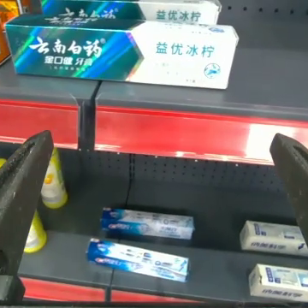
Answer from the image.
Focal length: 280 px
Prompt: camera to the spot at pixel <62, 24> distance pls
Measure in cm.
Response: about 25.7 cm

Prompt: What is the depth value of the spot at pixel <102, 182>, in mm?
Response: about 703 mm

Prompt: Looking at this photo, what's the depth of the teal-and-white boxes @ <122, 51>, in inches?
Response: about 10.2 in

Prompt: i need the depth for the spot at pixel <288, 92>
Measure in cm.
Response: about 28.1 cm

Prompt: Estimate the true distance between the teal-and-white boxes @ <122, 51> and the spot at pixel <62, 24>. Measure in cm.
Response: about 6.2 cm

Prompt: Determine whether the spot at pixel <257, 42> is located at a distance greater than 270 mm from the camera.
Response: yes

